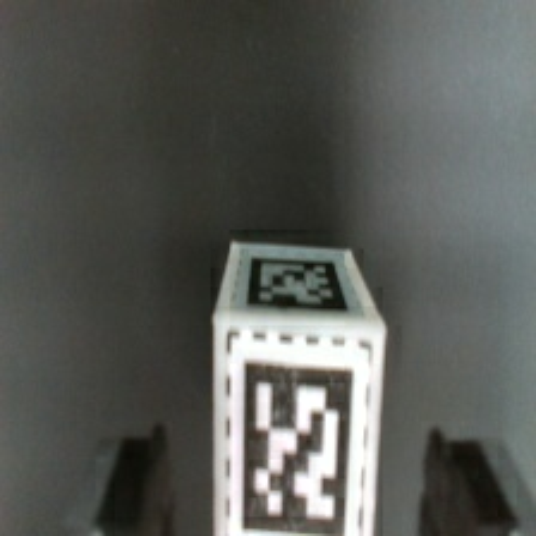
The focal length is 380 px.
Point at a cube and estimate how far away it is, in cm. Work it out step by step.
Pixel: (300, 333)
Edges: (214, 388), (381, 388)
Span in pixels = 381 - 214 = 167 px
True span ≈ 3.0 cm
Distance from the camera = focal length * true span / span in pixels = 380 * 3.0 / 167 = 6.8 cm
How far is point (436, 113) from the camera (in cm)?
9.2
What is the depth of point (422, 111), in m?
0.092
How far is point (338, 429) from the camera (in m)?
0.069
